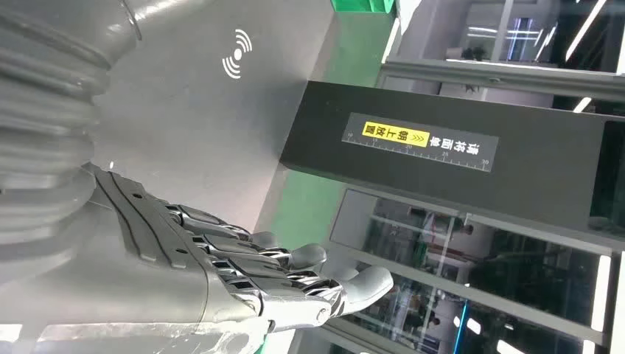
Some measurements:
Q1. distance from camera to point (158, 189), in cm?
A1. approximately 30.9 cm

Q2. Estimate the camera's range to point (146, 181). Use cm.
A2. approximately 29.5 cm

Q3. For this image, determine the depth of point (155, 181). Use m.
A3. approximately 0.305 m

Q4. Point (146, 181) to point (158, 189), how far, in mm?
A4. approximately 17 mm

